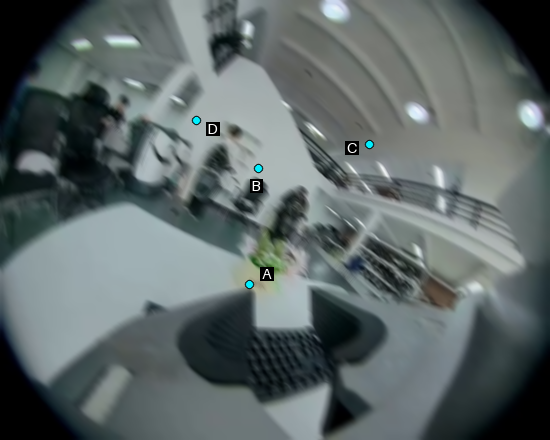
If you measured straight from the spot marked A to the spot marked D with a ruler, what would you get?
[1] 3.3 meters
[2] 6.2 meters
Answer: 1
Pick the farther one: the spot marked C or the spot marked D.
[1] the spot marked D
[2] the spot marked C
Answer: 2
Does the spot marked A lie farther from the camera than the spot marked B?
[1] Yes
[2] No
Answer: 2
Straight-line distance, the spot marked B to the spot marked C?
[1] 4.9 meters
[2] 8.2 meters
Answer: 1
